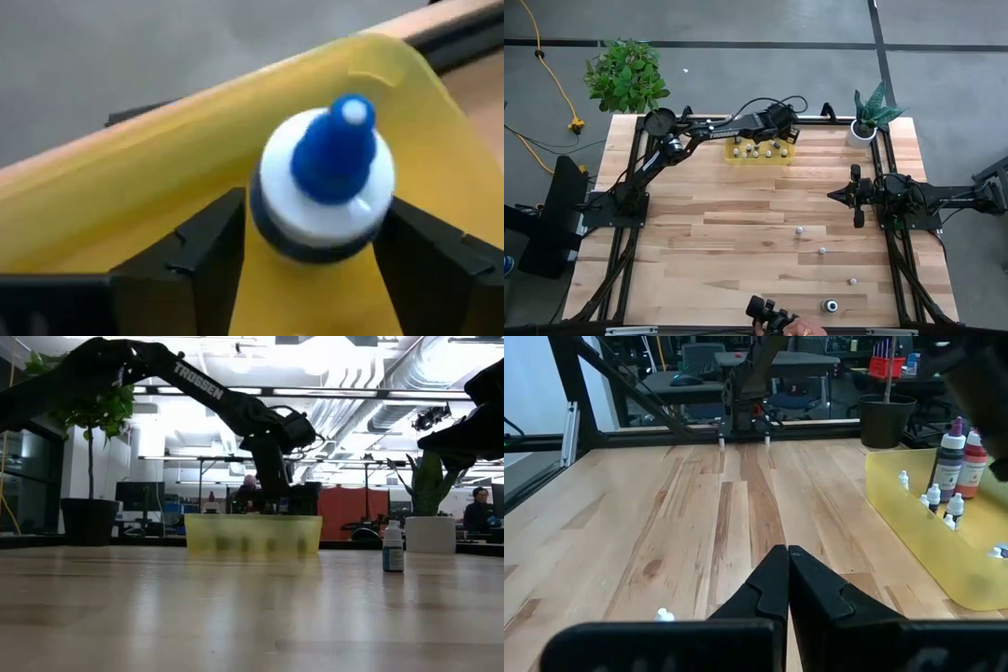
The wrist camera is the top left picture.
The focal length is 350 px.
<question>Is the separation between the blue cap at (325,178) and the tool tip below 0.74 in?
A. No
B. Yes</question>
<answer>A. No</answer>
